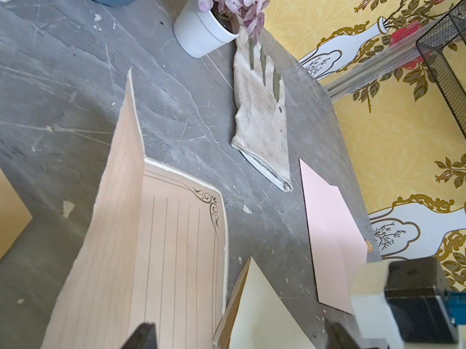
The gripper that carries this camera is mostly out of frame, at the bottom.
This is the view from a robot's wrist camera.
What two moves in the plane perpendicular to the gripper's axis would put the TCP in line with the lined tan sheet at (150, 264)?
The gripper should go 6.4 cm left and 7.4 cm down.

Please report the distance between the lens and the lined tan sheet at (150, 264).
Estimated at 22.7 cm.

